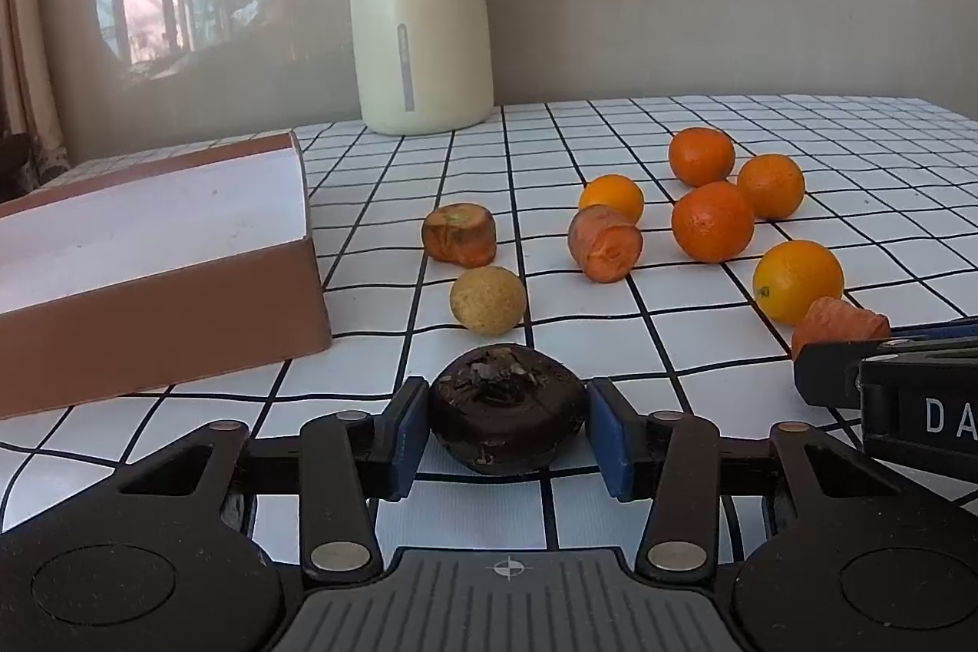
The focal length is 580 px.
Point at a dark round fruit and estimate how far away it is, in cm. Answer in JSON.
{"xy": [507, 406], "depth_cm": 13.8}
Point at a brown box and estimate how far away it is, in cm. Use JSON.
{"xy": [153, 281], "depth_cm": 17.5}
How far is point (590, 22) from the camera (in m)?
0.609
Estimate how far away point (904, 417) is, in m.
0.084
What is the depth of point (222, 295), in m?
0.188
